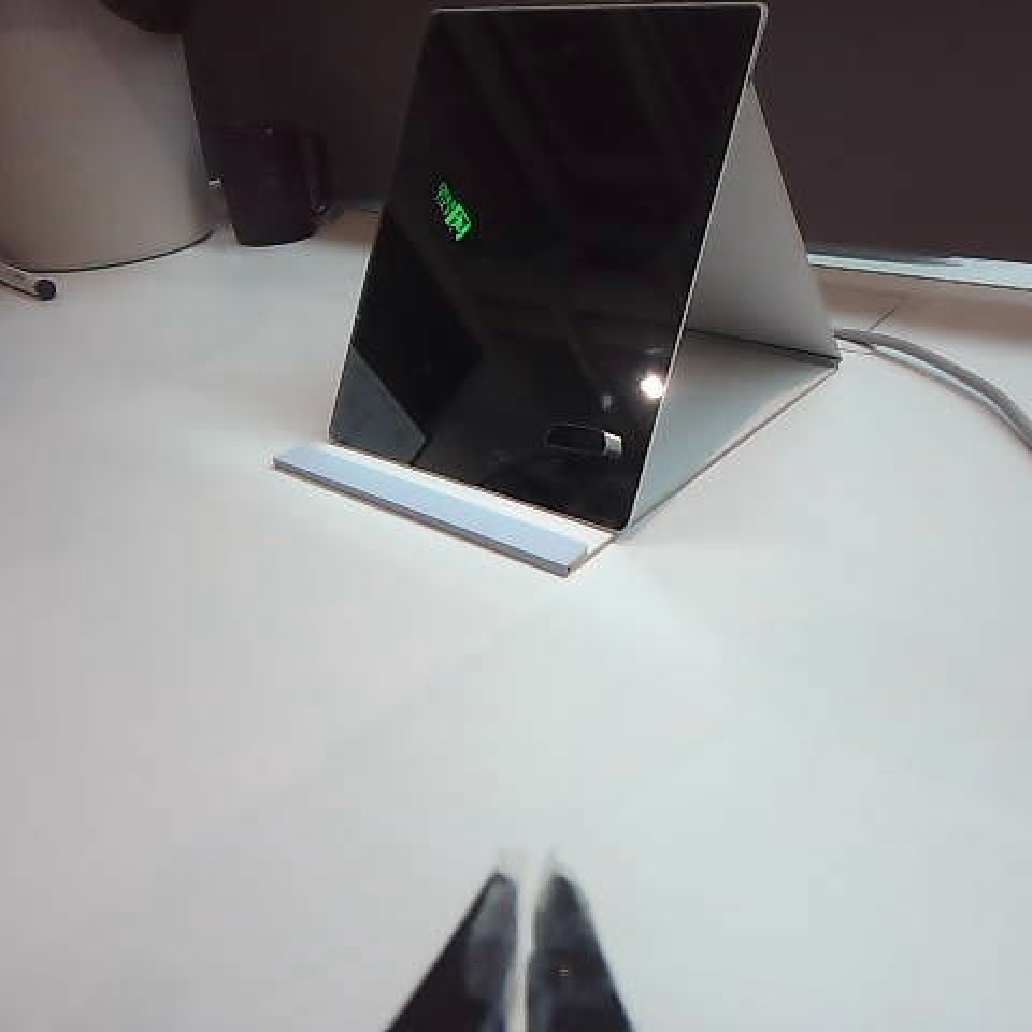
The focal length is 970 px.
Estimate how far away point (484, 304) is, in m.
0.483
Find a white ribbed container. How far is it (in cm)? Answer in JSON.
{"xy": [59, 102], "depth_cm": 79.4}
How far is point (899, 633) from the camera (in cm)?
36.2
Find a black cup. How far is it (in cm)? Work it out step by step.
Location: (274, 166)
Opposite edges: (225, 187), (327, 177)
Size in pixels = √((327 - 225)² + (187 - 177)²) = 102 px
Actual size ≈ 9.2 cm
Distance from the camera = focal length × actual size / size in pixels = 970 × 9.2 / 102 = 87.5 cm
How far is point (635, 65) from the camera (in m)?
0.430
